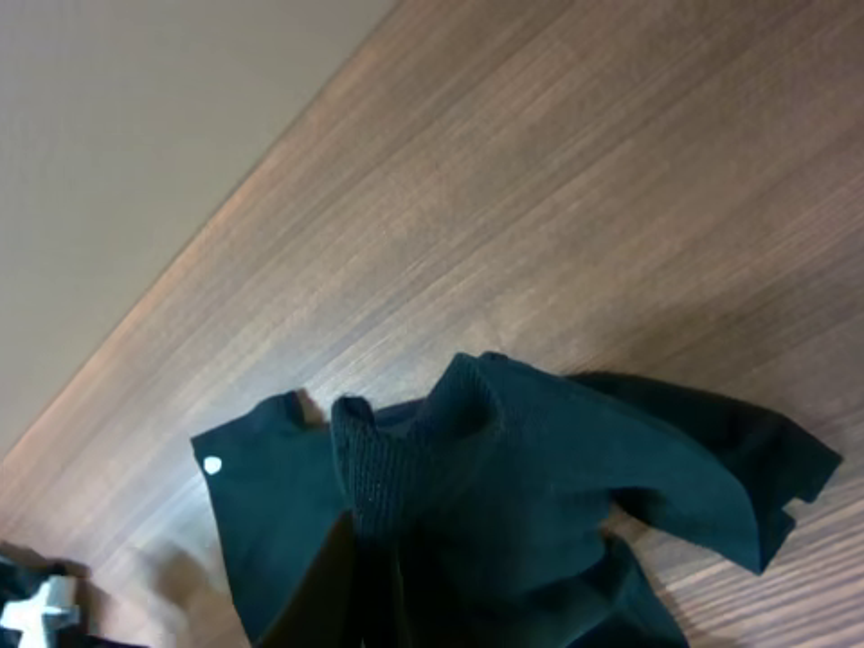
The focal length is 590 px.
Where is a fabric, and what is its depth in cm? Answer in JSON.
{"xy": [699, 474], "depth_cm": 31.3}
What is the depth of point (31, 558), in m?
0.780
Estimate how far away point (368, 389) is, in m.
0.506
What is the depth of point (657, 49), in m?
0.402
